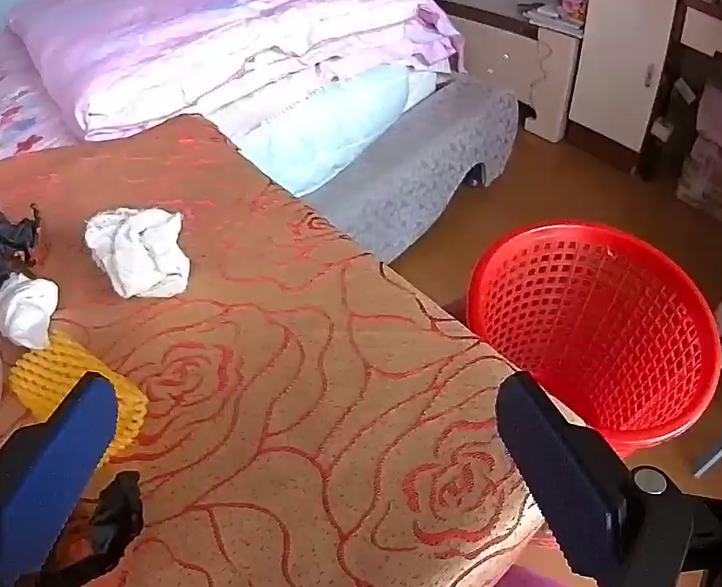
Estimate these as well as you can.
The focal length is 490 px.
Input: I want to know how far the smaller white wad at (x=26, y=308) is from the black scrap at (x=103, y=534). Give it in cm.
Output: Estimated: 13.5 cm.
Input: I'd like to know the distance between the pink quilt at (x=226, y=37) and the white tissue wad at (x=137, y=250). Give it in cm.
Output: Somewhere around 61.9 cm.
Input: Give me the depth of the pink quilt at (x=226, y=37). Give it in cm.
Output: About 69.7 cm from the camera.
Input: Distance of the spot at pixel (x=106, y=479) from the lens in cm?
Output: Maybe 18.5 cm.
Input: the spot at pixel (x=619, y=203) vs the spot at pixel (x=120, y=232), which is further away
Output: The spot at pixel (x=619, y=203) is further.
